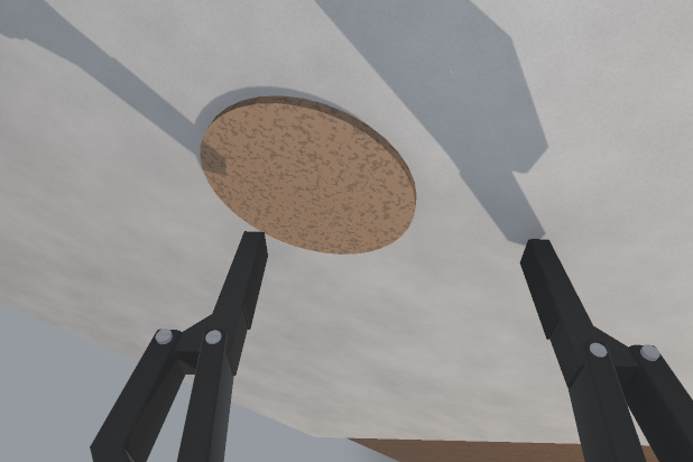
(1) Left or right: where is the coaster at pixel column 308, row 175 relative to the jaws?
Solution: left
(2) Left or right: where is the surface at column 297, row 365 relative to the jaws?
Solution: left
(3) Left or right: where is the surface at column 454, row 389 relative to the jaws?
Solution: right
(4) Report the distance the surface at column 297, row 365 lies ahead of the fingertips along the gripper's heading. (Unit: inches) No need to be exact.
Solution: roughly 3 inches
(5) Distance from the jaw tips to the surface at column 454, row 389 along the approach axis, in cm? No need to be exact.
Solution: roughly 5 centimetres
